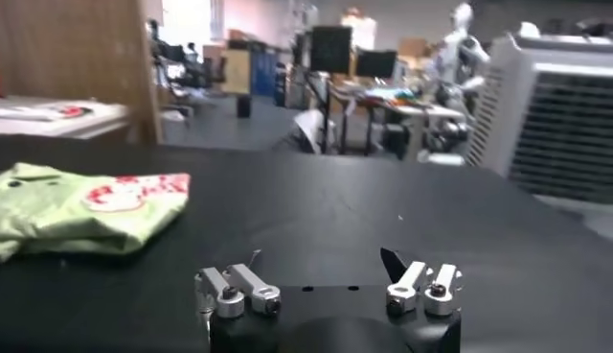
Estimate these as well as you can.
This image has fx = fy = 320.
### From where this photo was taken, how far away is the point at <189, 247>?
Its depth is about 0.394 meters.

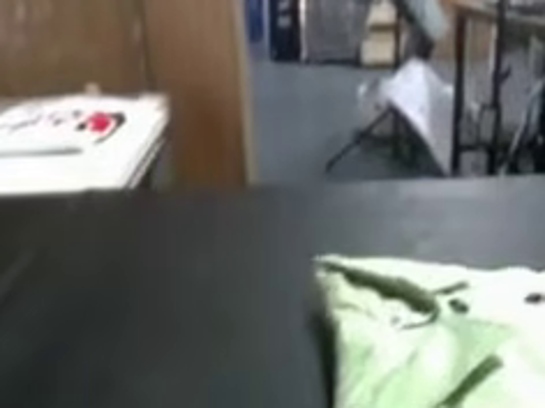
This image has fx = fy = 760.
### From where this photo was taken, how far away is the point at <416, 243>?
Its depth is about 0.633 meters.

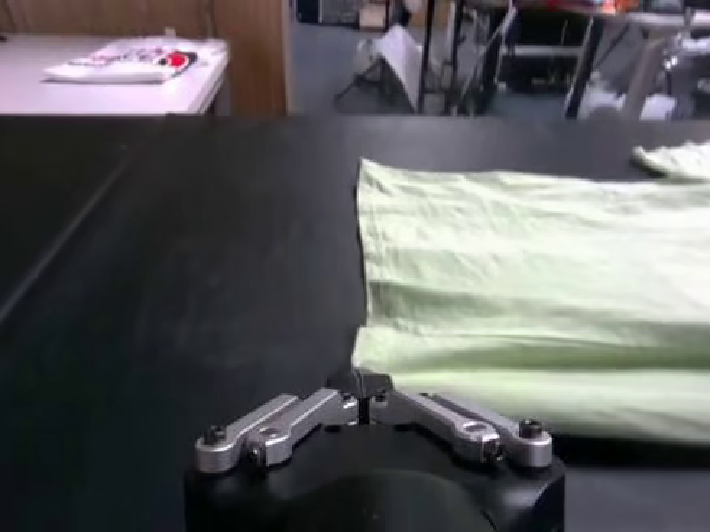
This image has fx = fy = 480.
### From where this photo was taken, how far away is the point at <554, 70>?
Its depth is about 3.869 meters.

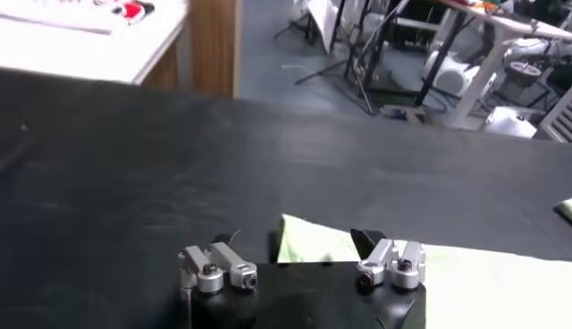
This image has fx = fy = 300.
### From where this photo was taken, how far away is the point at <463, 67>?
Its depth is about 2.389 meters.

